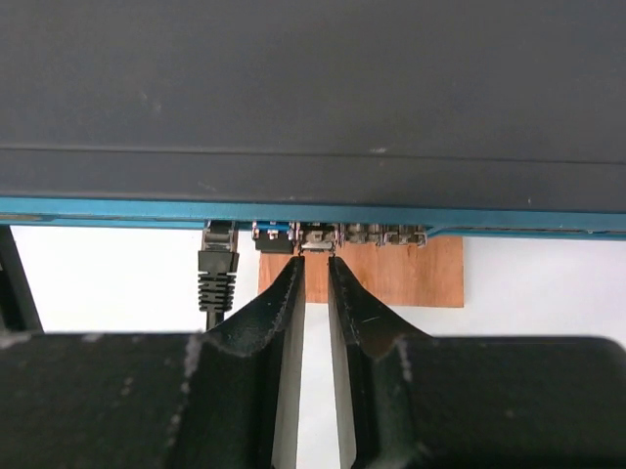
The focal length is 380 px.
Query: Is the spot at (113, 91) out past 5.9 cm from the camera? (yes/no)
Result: yes
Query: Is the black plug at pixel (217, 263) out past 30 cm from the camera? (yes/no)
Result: no
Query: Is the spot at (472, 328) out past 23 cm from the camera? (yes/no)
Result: yes
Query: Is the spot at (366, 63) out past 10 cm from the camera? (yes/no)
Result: yes
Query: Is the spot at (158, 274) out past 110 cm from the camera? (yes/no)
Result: no
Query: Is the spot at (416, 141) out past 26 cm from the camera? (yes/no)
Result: no
